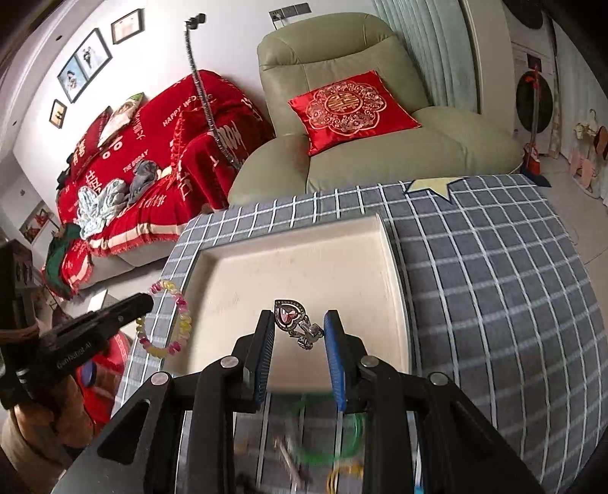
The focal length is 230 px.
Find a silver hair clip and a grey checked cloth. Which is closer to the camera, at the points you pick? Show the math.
Silver hair clip: pixel (290, 316), depth ≈ 12.9 cm
Grey checked cloth: pixel (490, 256), depth ≈ 22.4 cm
Comparison: 12.9 < 22.4
Closer to the camera: silver hair clip
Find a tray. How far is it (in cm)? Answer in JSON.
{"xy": [338, 265], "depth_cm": 29.6}
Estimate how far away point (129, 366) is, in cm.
29.8
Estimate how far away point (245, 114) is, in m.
1.130
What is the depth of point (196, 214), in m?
0.887
